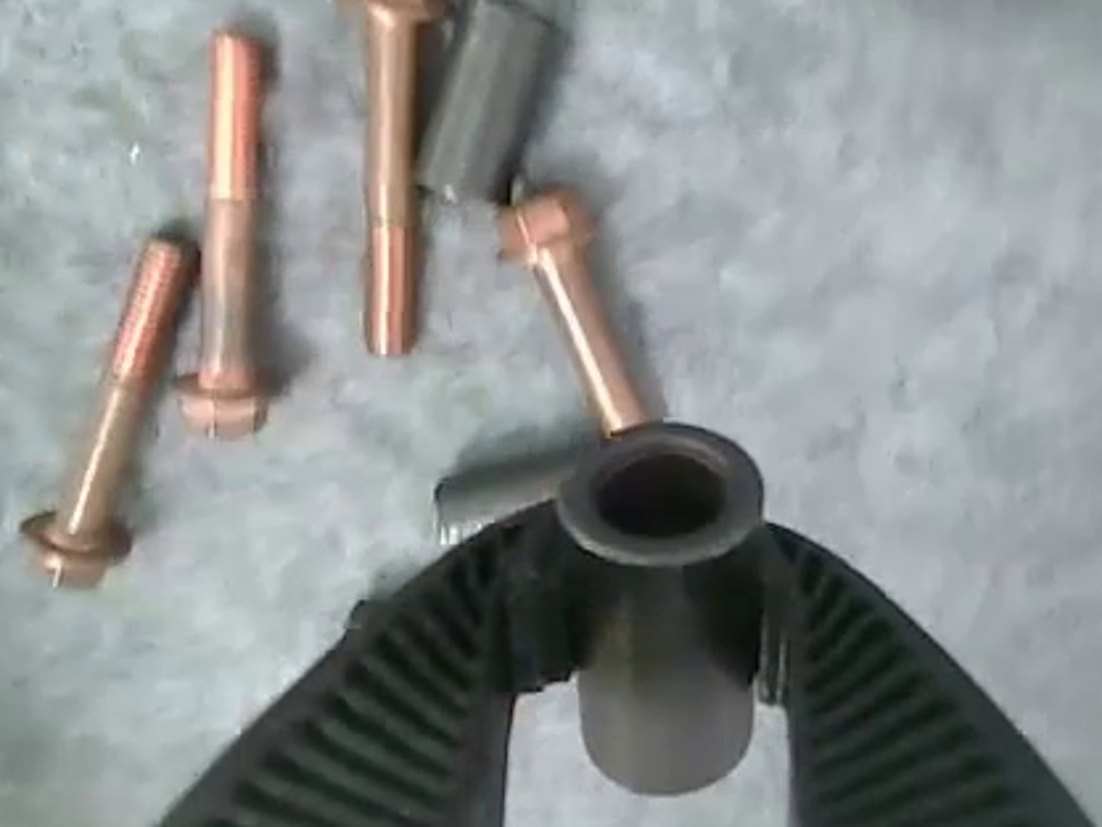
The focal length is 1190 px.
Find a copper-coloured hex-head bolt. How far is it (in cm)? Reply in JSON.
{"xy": [80, 537], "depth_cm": 23.7}
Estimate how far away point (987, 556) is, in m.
0.248
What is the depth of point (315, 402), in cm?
24.1
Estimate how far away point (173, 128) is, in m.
0.225
